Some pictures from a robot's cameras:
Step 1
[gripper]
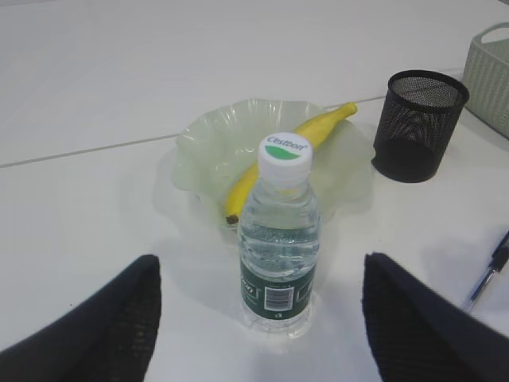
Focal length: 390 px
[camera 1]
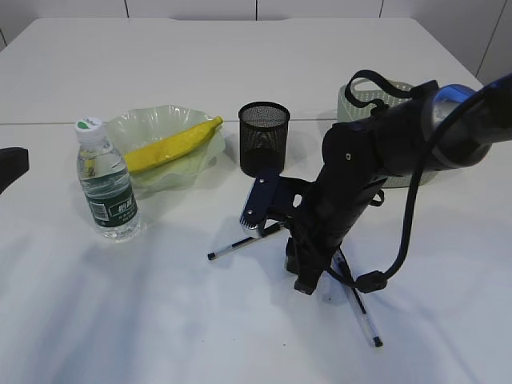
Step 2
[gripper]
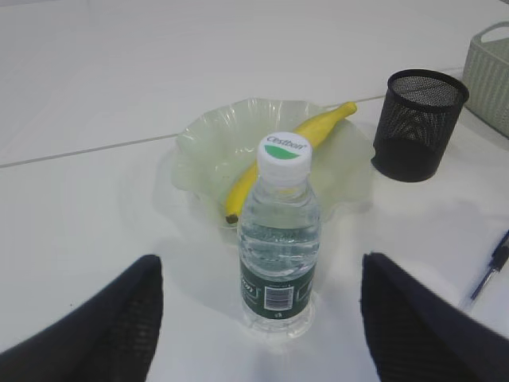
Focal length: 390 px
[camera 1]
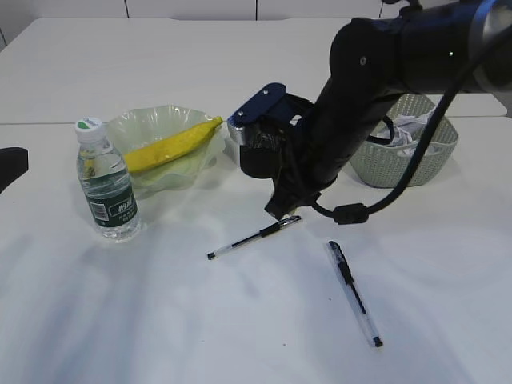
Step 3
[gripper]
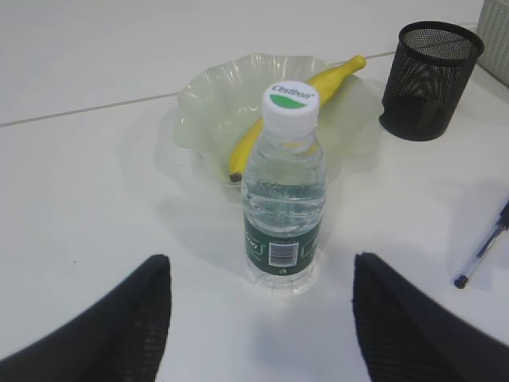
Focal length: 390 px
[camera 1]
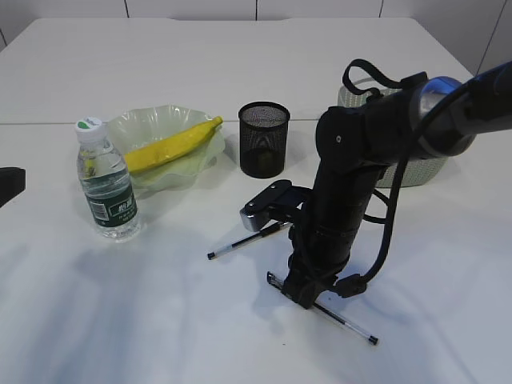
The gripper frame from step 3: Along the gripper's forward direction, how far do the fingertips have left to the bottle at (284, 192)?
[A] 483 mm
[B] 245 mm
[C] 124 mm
C
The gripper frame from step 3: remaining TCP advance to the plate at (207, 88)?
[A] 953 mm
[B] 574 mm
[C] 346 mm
C
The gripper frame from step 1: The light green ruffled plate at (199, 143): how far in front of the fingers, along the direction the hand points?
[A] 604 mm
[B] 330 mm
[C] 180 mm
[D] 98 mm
B
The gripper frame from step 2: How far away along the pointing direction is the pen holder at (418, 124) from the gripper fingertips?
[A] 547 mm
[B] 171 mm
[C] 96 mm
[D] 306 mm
D
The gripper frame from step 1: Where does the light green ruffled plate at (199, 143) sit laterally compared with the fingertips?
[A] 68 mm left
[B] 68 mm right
A
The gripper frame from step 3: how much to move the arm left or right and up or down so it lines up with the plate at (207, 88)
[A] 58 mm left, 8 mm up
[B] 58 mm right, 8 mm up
A
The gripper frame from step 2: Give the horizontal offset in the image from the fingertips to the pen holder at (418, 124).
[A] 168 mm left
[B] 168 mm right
B
